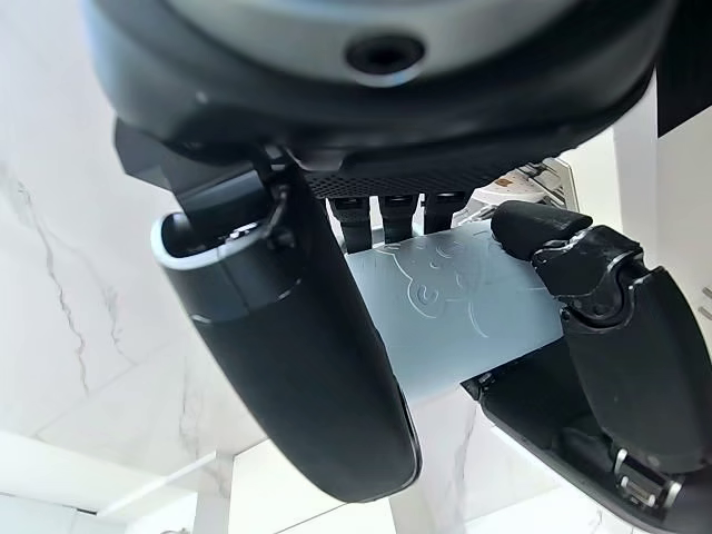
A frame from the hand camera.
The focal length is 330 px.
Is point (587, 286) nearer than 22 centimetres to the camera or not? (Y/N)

Y

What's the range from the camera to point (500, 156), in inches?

~2.5 inches

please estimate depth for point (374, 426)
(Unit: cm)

~8.4 centimetres

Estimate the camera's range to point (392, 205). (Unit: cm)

~12.2 centimetres

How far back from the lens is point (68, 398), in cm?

~111.2 centimetres

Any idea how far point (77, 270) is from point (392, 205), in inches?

~39.9 inches

